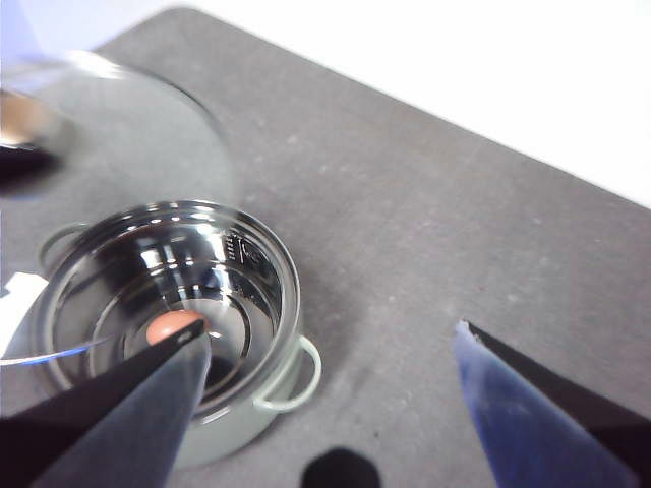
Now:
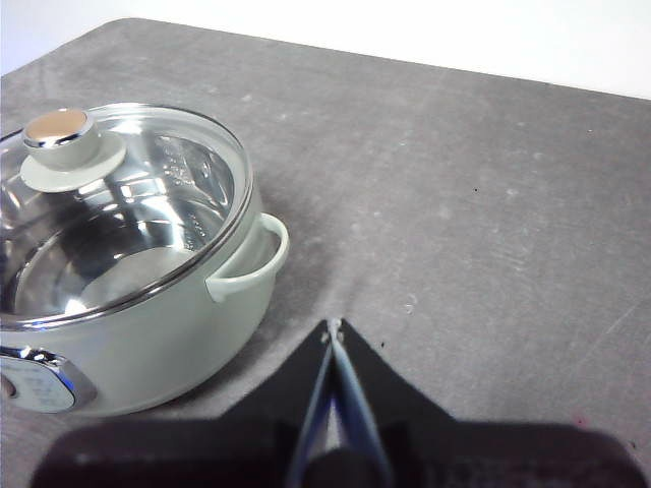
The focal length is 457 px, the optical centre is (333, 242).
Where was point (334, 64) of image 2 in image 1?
[378, 111]
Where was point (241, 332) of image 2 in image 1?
[267, 419]
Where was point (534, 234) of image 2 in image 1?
[521, 347]
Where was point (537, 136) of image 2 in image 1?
[548, 239]
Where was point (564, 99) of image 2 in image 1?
[583, 197]
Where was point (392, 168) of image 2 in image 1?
[412, 250]
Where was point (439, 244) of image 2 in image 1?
[440, 342]
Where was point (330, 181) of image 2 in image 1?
[356, 254]
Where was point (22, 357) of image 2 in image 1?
hidden
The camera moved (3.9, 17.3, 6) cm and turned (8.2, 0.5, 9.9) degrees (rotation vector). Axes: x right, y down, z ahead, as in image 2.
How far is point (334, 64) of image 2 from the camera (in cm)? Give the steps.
Match in image 1: (378, 111)
Lens distortion: small
Corrected for the turn = (378, 111) rotated by (-8.2, -0.5, -9.9) degrees = (356, 174)
Shift in y = 174 - 64 = 110 px
Pixels from centre = 174 - 242 = -68 px
Depth = (focal length * move down - pixels from centre * move ahead) / shift = (457 * 17.3 - (-68) * 6) / 110 = (7906.1 - (-408)) / 110 = 8314.1 / 110 = 75.6 cm
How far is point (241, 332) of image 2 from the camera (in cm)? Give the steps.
Match in image 1: (267, 419)
Lens distortion: small
Corrected for the turn = (267, 419) rotated by (-8.2, -0.5, -9.9) degrees = (298, 509)
Shift in y = 509 - 332 = 177 px
Pixels from centre = 509 - 242 = 267 px
Depth = (focal length * move down - pixels from centre * move ahead) / shift = (457 * 17.3 - 267 * 6) / 177 = (7906.1 - 1602) / 177 = 6304.1 / 177 = 35.6 cm
